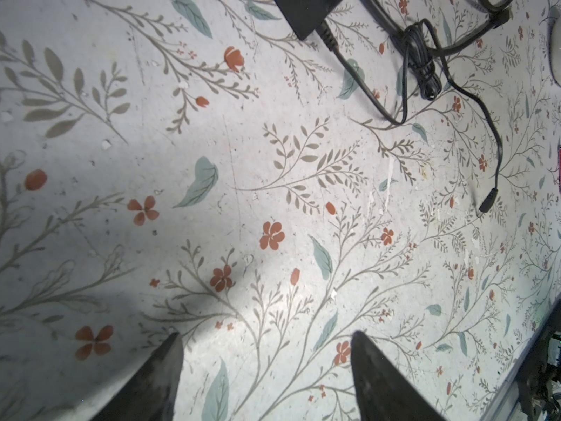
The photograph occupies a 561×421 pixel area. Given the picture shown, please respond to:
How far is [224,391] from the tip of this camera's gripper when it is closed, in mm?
53

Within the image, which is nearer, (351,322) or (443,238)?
(351,322)

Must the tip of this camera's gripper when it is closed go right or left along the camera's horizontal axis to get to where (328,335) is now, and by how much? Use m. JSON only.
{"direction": "right", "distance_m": 0.038}

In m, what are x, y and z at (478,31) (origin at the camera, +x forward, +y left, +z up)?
(0.277, -0.219, 0.187)

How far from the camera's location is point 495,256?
29.6cm

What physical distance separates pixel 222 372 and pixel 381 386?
0.277 ft

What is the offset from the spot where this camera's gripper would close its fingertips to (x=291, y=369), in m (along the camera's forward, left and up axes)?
(0.051, -0.013, -0.040)

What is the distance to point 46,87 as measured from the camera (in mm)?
86

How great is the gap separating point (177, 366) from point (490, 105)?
1.275ft

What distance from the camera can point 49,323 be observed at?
87 mm

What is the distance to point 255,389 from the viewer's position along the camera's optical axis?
0.132m

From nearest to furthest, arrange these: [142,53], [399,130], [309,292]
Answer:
[142,53]
[309,292]
[399,130]

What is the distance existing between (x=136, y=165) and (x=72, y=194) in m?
0.026

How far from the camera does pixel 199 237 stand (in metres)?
0.117

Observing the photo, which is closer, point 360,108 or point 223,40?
point 223,40

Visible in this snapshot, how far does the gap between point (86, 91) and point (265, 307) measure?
0.424 feet

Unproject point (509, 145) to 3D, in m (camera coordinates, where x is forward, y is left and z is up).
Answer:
(0.319, -0.290, 0.078)

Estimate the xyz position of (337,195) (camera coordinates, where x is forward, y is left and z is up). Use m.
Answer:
(0.166, -0.038, 0.009)

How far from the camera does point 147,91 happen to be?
105 millimetres

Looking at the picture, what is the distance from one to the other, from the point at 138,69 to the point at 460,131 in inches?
11.54

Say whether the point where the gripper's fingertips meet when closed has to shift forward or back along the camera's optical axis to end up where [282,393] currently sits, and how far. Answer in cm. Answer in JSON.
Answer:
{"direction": "forward", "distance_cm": 4.8}

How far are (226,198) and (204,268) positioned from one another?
36 millimetres

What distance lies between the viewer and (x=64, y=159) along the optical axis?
0.293 feet

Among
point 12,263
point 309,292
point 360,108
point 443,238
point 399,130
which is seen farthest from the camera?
point 443,238

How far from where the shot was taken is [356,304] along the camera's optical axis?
17.5 centimetres

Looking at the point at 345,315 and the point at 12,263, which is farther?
the point at 345,315

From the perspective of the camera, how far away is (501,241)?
0.306 meters
